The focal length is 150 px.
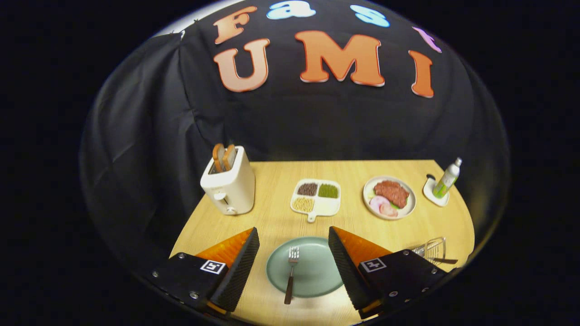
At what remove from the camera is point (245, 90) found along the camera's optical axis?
567 millimetres

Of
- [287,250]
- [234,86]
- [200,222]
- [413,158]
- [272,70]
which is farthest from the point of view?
[413,158]

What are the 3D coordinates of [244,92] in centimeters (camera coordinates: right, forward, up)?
(-23.1, 57.3, 40.7)

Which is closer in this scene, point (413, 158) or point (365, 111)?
point (365, 111)

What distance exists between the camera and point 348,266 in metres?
0.07

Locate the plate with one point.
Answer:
(317, 281)

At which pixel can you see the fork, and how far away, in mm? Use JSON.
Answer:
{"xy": [290, 274], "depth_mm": 273}

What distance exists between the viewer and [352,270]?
65 millimetres

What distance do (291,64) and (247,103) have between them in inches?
11.35

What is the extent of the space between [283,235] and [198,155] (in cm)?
68.0

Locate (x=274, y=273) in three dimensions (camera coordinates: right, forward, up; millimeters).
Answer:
(-48, 276, -297)

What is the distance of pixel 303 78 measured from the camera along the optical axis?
500 millimetres

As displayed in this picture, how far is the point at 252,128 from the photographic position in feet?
2.33

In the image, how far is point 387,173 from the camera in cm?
57.7

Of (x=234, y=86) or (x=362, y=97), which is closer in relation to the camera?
(x=362, y=97)

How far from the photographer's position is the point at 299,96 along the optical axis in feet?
1.85

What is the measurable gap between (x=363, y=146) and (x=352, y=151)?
0.06m

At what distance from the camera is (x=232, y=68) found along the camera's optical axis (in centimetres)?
48.1

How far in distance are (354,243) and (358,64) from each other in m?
0.67

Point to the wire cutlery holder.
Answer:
(431, 250)
